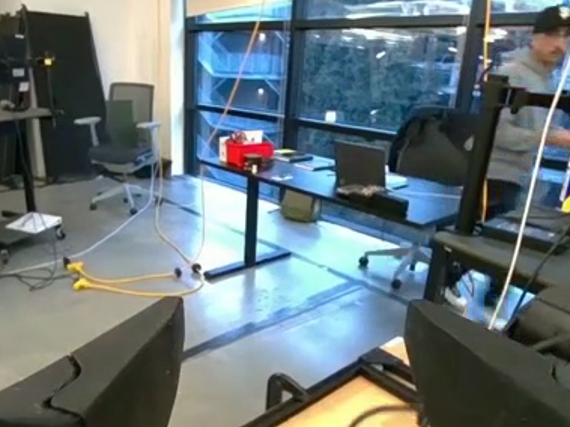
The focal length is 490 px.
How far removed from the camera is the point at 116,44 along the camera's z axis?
480.7cm

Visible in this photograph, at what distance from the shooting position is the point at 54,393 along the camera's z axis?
0.195 feet

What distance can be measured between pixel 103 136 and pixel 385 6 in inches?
112.93

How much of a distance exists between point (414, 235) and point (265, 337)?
1.80 metres

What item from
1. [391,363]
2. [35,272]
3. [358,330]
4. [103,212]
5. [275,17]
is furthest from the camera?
[275,17]

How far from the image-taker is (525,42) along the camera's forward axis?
133.26 inches

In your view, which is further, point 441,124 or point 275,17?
point 275,17

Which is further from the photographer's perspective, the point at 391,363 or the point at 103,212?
the point at 103,212

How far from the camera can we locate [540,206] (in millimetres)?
1432

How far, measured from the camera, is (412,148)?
11.728 feet

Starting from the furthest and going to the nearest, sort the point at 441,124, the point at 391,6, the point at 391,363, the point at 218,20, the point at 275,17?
the point at 218,20 → the point at 275,17 → the point at 391,6 → the point at 441,124 → the point at 391,363

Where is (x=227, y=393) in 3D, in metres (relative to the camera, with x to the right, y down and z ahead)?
(-0.258, 0.803, 2.128)

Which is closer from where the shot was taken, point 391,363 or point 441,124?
point 391,363

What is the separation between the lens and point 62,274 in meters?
3.06

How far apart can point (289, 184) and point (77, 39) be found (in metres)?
3.08

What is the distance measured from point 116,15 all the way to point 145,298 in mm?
3201

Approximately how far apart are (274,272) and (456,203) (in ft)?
4.76

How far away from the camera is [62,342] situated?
2.34m

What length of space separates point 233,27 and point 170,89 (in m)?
0.95

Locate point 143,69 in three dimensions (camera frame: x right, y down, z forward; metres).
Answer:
(-1.501, -1.514, 5.088)

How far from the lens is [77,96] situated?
4557mm

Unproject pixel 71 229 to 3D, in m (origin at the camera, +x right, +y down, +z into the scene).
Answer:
(-1.745, 0.128, 3.837)

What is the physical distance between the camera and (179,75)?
17.802 feet
